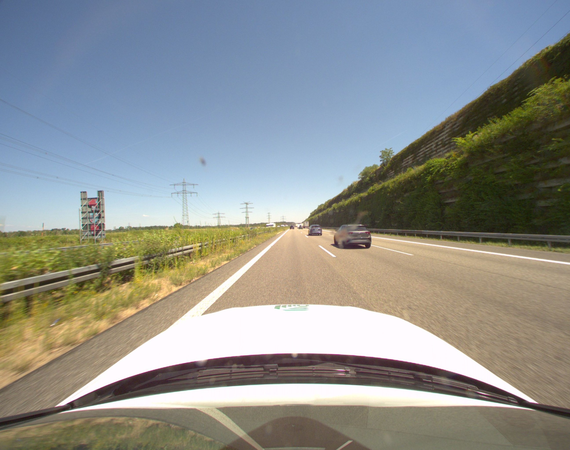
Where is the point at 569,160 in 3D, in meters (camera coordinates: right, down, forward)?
(17.12, -3.80, 13.03)

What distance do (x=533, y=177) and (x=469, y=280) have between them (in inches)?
634

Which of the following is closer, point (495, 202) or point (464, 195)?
point (495, 202)

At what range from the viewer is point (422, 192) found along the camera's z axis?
87.4ft

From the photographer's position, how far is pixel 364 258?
937 cm

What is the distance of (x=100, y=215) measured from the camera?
2704cm

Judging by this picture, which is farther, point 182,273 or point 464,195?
point 464,195

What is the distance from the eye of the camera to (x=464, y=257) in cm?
905

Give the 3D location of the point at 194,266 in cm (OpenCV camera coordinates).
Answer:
(-328, 147, 737)

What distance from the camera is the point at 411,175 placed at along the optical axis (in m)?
29.8

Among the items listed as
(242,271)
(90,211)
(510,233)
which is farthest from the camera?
(90,211)

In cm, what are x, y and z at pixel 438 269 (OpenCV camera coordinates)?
(482, 147, 689)

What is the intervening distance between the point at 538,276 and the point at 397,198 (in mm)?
30821

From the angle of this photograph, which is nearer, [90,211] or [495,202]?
[495,202]

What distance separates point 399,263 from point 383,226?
101 ft

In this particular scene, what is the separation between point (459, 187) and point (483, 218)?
13.1 feet

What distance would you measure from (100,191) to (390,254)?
111 ft

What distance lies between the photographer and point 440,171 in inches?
976

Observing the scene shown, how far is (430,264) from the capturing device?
312 inches

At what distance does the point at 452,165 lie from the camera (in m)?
22.4

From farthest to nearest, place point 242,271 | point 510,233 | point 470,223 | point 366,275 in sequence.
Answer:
1. point 470,223
2. point 510,233
3. point 242,271
4. point 366,275

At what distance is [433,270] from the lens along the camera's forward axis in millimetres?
6754

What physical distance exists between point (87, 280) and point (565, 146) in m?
23.6
